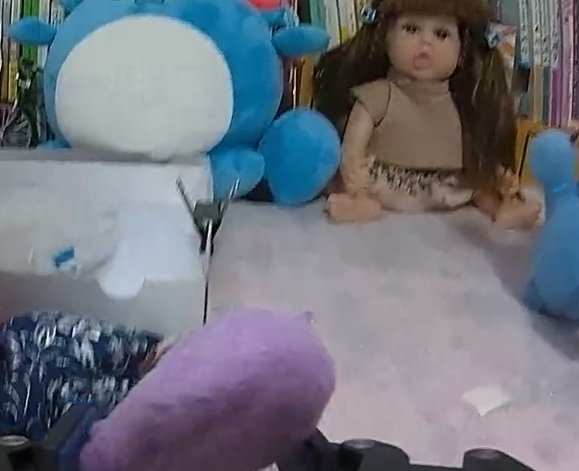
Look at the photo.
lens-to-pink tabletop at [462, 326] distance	12.4 inches
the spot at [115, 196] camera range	17.0 inches
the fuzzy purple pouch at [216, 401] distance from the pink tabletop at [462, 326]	9.7 inches
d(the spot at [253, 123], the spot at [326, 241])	4.5 inches
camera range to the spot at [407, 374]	10.4 inches
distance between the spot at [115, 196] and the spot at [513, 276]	12.0 inches
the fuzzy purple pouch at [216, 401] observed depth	3.8 inches
